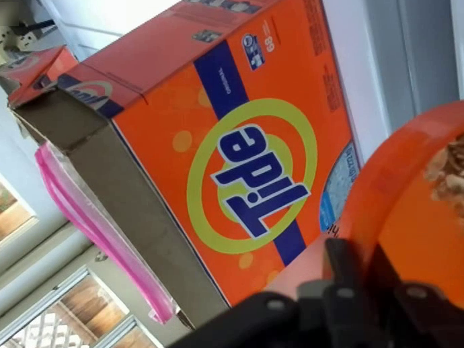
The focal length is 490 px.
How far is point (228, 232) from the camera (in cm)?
41.1
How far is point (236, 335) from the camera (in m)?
0.108
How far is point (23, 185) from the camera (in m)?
1.243
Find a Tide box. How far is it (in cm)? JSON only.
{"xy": [209, 91], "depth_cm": 34.2}
